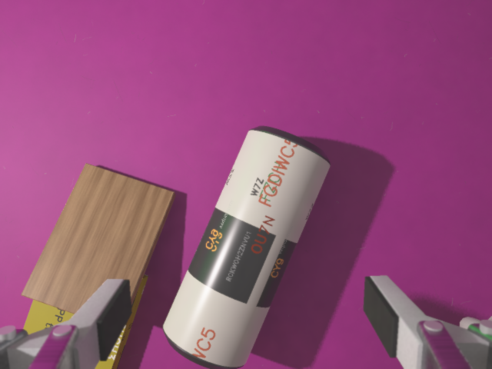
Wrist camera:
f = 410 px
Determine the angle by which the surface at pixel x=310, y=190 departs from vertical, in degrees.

38

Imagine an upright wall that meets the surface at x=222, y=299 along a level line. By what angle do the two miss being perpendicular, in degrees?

1

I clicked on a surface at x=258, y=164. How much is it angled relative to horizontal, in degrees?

26

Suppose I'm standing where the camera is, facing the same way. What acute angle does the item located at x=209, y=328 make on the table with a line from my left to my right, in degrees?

66

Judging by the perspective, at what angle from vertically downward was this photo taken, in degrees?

5

